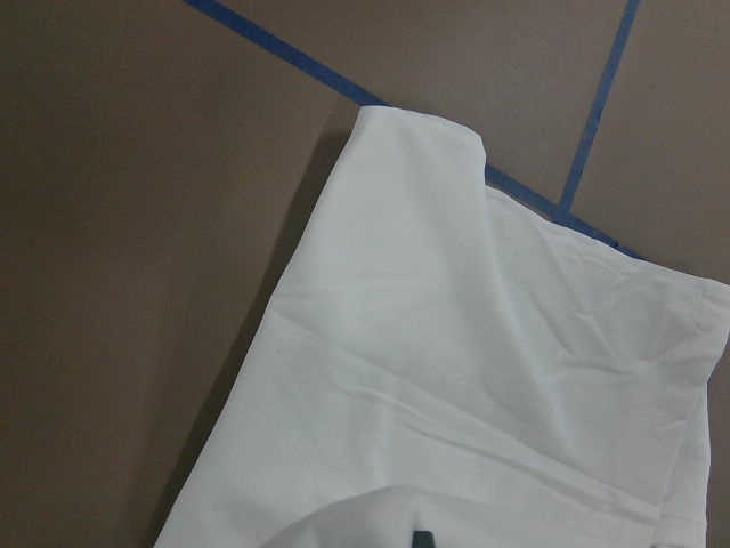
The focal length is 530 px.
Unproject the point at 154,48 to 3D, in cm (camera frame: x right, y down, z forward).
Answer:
(-11.2, -12.2, 28.2)

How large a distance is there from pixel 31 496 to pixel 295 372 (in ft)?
0.45

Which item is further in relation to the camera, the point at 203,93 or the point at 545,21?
the point at 545,21

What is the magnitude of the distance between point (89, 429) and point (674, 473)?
1.251ft

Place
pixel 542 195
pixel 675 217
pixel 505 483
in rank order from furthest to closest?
1. pixel 675 217
2. pixel 542 195
3. pixel 505 483

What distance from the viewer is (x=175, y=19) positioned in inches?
11.26

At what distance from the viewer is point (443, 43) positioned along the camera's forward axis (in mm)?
338

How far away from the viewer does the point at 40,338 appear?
25.8cm

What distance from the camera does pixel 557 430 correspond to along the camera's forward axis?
34.1cm

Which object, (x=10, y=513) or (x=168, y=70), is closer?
(x=10, y=513)

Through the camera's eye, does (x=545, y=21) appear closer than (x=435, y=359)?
No

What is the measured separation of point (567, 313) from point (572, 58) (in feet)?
0.58

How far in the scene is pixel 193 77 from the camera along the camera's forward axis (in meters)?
0.29

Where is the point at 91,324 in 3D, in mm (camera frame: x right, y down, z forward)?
(-138, 24, 266)

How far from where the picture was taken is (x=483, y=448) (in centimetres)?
32.4

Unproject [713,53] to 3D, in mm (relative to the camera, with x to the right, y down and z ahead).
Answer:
(272, -175, 411)

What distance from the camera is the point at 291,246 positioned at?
0.30 meters

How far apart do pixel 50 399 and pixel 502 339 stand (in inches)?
9.75

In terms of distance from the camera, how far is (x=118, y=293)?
0.27 m

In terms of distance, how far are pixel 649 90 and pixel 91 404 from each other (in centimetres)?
41.9

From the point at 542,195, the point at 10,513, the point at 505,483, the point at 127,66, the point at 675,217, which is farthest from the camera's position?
the point at 675,217

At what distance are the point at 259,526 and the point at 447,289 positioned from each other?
0.542ft

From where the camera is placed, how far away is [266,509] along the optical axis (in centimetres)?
27.2
